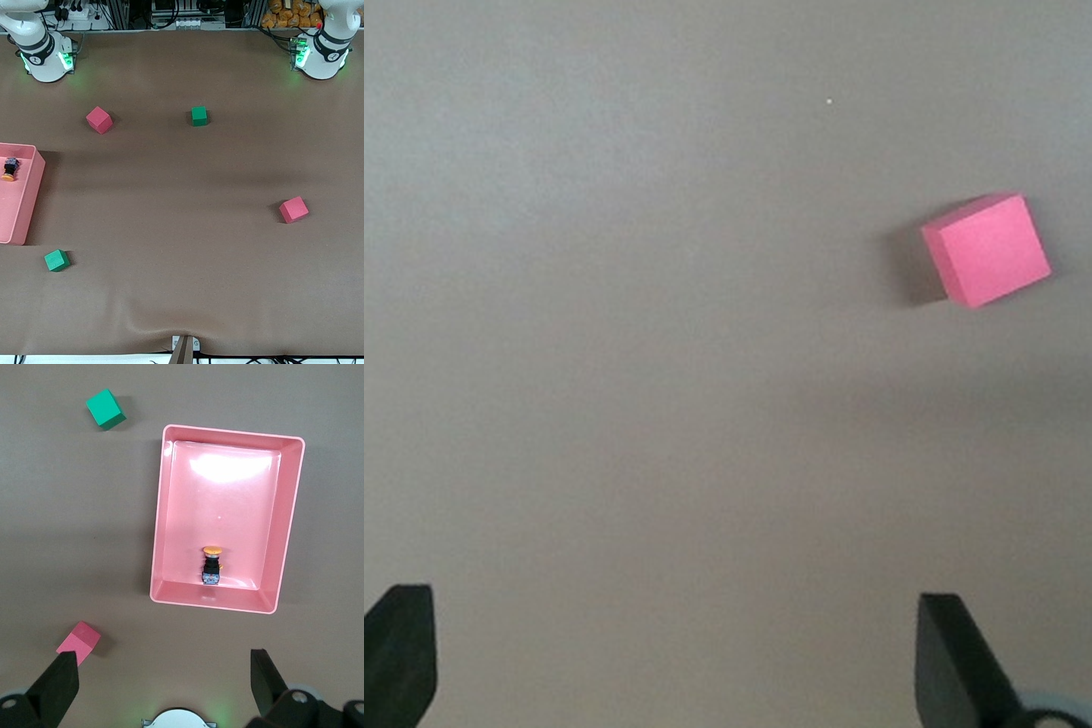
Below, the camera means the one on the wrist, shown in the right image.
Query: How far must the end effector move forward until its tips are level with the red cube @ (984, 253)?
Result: around 0.395 m
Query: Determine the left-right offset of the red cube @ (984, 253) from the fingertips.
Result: right 0.182 m
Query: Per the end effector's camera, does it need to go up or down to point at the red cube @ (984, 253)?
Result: up
